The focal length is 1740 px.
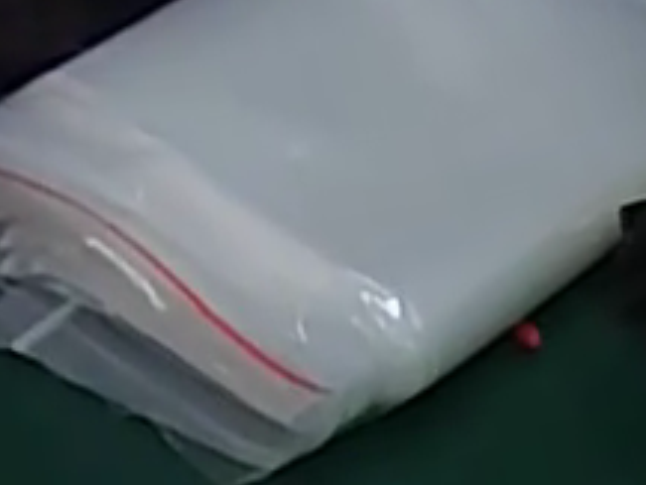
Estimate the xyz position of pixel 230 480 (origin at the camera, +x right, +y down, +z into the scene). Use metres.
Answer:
(-0.019, 0.050, 0.365)

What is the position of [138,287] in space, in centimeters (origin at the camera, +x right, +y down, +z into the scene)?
(-4.1, 1.0, 38.7)

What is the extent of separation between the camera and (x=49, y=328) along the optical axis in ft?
1.31

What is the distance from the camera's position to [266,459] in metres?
0.36

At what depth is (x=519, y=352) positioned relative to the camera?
41.5 cm

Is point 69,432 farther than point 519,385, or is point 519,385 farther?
point 519,385

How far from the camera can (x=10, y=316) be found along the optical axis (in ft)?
1.33

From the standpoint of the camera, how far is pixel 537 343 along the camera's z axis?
415 mm

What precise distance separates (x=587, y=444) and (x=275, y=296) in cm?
8.1

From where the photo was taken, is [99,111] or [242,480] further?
[99,111]

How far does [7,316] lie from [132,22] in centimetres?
9.5

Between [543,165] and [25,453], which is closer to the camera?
[25,453]

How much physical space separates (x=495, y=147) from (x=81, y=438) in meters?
0.12

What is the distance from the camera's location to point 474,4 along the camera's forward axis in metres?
0.47

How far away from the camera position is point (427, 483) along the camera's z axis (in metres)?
0.40

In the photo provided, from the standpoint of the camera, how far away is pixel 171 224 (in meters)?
0.39

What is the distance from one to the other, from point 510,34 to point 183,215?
4.66 inches

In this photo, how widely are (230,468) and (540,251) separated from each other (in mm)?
97

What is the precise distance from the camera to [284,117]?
425mm

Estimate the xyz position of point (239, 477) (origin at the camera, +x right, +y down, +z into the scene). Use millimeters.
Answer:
(-17, 49, 365)

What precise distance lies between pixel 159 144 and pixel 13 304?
0.171 feet
